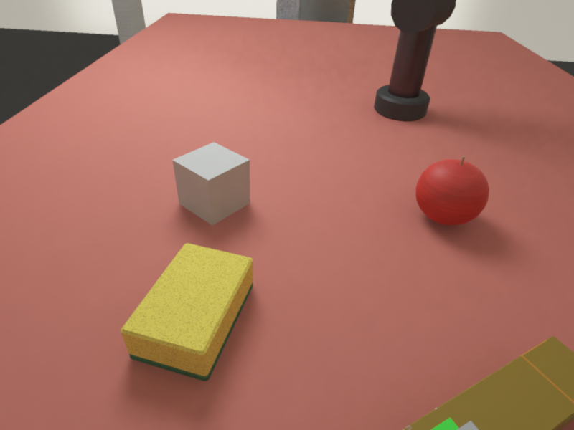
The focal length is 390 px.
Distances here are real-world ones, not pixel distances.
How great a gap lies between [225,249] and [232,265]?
0.232 ft

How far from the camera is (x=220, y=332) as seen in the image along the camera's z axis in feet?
0.959

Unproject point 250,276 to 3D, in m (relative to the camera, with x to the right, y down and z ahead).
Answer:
(-0.032, 0.054, 0.344)

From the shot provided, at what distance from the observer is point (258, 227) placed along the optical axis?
431mm

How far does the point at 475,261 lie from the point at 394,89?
374 millimetres

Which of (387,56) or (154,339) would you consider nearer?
(154,339)

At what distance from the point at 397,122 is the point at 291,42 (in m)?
0.529

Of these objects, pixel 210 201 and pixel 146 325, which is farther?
pixel 210 201

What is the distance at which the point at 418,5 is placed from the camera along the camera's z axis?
57.4 cm

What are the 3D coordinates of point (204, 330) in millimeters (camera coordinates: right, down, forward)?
(-59, 83, 280)

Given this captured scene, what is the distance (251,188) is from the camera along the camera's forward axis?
491 mm

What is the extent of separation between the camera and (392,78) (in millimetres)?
667

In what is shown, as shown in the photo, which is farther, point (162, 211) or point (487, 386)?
point (162, 211)

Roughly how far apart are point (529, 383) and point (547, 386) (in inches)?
0.44

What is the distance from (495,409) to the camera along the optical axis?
0.240 metres

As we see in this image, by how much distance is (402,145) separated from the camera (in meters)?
0.603

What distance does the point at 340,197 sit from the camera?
48.4 centimetres
